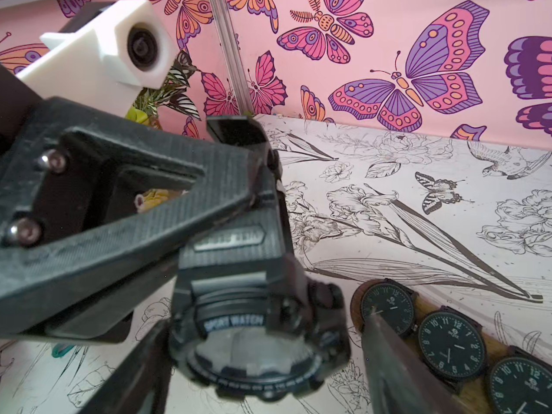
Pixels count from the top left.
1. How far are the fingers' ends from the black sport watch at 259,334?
2.4 cm.
